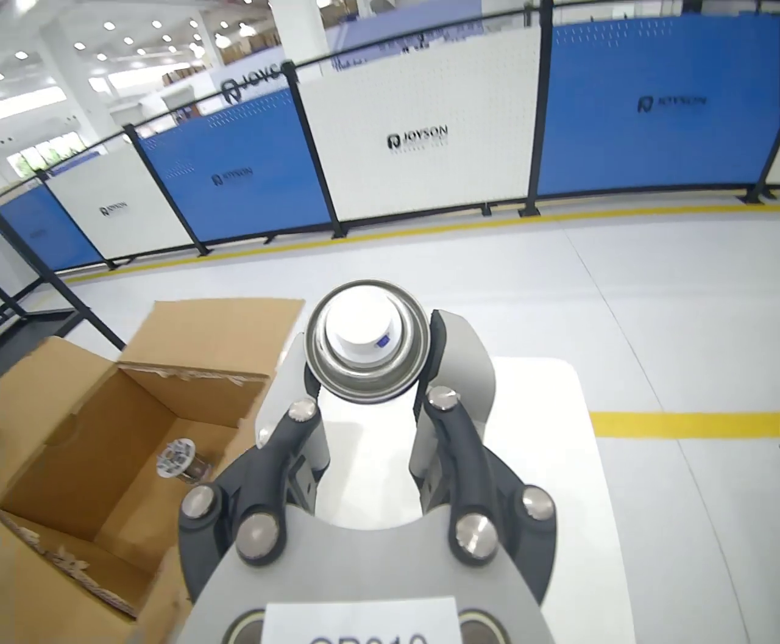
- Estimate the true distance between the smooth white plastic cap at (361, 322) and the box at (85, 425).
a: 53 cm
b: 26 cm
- a
